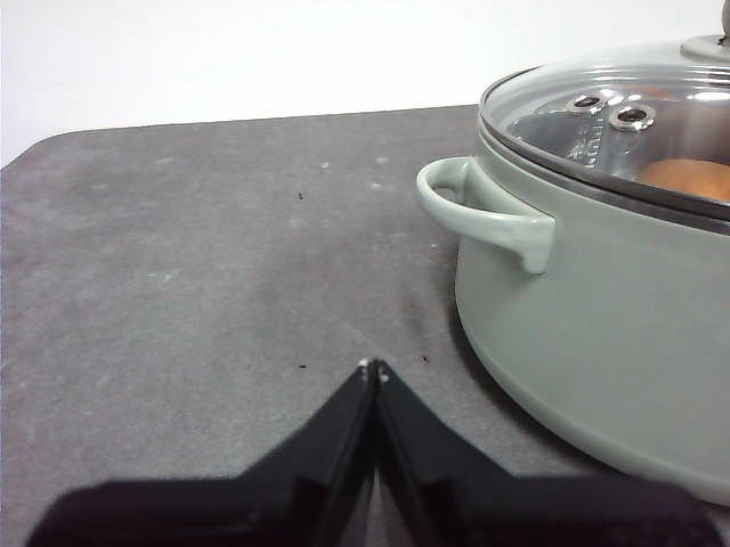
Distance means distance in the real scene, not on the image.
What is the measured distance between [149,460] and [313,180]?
0.345 m

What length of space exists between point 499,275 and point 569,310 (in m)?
0.040

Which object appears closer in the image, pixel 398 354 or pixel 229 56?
pixel 398 354

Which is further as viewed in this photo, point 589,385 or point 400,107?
point 400,107

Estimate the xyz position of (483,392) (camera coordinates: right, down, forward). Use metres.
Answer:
(0.061, 0.066, 0.290)

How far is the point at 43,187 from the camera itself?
0.552 meters

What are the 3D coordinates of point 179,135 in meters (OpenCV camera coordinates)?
(-0.254, -0.183, 0.682)

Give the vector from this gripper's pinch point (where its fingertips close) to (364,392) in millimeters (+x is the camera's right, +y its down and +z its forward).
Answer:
(-2, -2, -23)

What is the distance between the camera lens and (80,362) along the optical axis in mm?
320

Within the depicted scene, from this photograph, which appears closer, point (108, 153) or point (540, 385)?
point (540, 385)

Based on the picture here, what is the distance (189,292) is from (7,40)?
0.526 meters

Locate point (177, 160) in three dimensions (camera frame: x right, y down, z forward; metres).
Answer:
(-0.228, -0.133, 0.605)

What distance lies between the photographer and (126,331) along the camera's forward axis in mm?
344

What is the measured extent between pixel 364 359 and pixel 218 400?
87 mm

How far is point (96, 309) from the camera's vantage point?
0.365 meters

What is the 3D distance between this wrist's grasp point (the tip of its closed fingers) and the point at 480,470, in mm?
56

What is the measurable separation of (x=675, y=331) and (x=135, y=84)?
2.354ft

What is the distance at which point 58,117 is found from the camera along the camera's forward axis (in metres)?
0.705

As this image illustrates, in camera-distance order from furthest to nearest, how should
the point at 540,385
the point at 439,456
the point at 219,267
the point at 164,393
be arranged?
the point at 219,267, the point at 164,393, the point at 540,385, the point at 439,456

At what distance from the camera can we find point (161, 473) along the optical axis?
0.253 meters

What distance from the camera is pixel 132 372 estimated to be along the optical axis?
0.312m

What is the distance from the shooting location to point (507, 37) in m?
0.704

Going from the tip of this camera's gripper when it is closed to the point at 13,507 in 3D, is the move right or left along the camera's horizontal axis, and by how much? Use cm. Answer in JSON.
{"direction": "left", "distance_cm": 16.7}

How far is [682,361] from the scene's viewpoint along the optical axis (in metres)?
0.183

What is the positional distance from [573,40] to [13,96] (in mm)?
756

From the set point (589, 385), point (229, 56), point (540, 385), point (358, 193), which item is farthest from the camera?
point (229, 56)

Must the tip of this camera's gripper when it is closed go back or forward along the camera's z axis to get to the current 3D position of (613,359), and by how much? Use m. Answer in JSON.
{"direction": "forward", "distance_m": 0.069}
